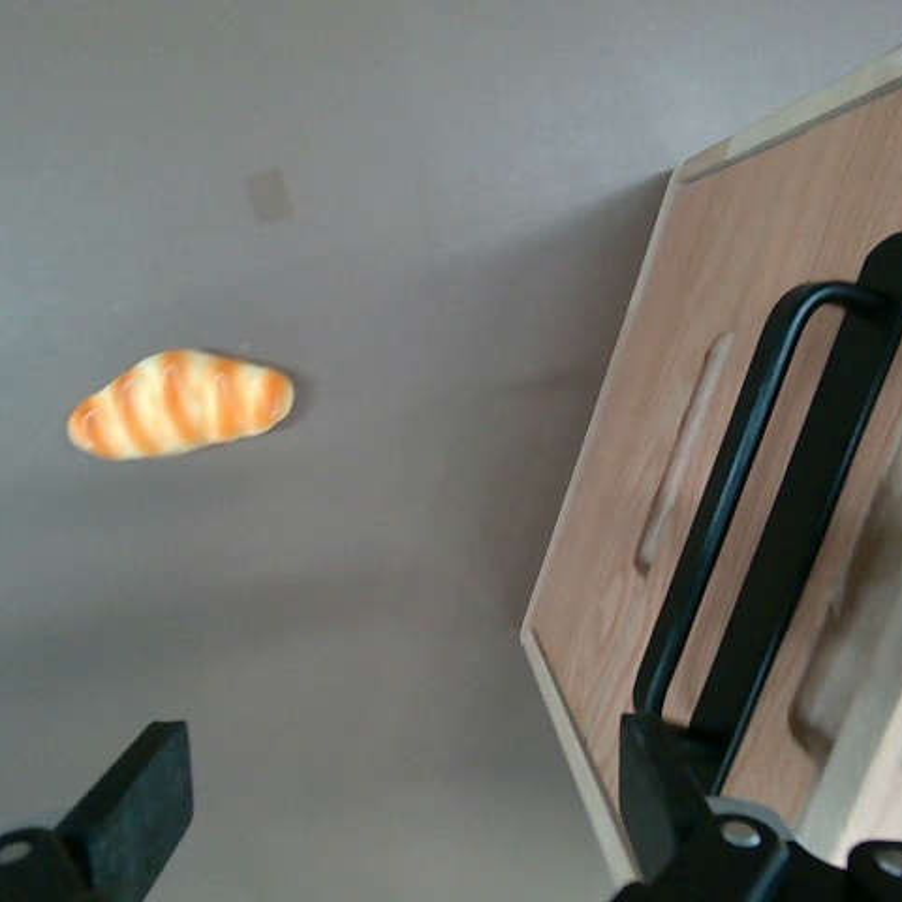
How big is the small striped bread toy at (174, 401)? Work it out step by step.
Real size ≈ 13.3 cm
Opposite edges: (68, 428), (284, 374)
Size in pixels = √((284 − 68)² + (428 − 374)²) = 223 px
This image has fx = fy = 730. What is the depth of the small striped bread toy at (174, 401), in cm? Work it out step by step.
Depth = focal length × real size / size in pixels = 730 × 13.3 / 223 = 43.5 cm
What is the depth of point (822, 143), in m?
0.298
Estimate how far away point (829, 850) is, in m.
0.193
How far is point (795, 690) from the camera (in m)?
0.227
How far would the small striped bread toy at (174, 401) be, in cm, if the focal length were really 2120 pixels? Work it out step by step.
Depth = focal length × real size / size in pixels = 2120 × 13.3 / 223 = 126.4 cm
